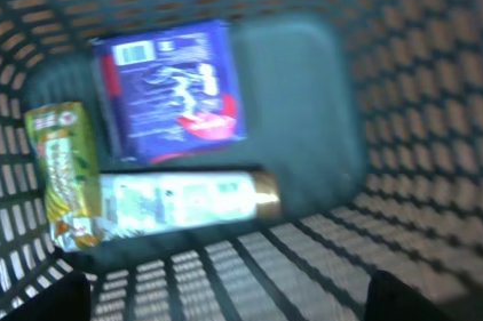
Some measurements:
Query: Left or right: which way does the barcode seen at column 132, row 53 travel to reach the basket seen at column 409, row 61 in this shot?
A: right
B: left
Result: A
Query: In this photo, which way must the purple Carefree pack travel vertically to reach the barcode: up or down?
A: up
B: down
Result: A
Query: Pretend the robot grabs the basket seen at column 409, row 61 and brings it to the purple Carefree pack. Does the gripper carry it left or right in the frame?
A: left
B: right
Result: A
